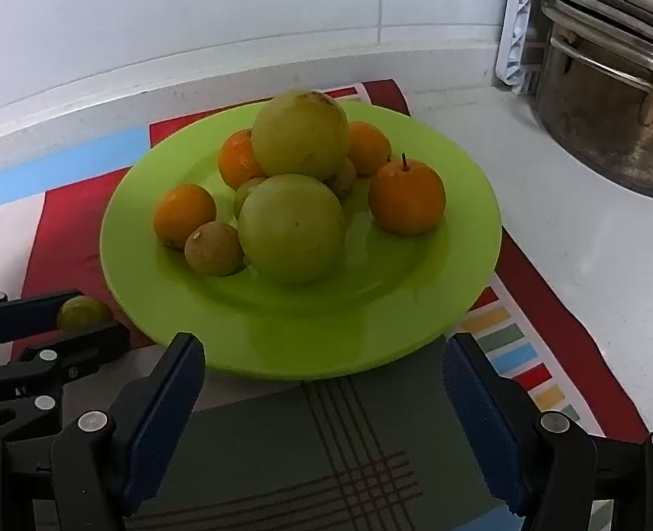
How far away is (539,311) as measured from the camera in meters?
0.190

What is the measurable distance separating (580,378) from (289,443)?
0.133 m

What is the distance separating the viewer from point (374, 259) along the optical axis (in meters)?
0.207

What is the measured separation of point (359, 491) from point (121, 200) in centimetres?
19.8

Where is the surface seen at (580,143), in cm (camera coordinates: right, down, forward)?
(19.9, -9.0, 26.9)

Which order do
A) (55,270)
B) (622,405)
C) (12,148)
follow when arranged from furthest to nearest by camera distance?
(12,148)
(55,270)
(622,405)

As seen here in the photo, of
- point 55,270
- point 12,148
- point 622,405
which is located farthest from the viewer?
point 12,148

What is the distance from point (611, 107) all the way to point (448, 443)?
250 mm

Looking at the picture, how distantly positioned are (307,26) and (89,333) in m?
0.274

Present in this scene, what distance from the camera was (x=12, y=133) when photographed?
0.247m

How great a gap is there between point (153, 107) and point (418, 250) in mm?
224

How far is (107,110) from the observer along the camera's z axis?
0.883ft

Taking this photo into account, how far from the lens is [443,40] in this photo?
33.0 centimetres

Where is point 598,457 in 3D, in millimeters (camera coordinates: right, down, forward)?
(58, 43, 68)

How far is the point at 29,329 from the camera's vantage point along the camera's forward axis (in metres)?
0.154

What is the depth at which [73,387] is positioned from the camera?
0.531ft

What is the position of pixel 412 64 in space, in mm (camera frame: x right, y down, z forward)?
(76, -174, 326)

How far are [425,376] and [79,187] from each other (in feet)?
0.846

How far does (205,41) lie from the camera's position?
27.3cm

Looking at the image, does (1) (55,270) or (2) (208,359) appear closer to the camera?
(2) (208,359)

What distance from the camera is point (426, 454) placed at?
0.483 feet

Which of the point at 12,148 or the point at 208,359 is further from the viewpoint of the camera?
the point at 12,148

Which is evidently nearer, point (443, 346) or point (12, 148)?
point (443, 346)
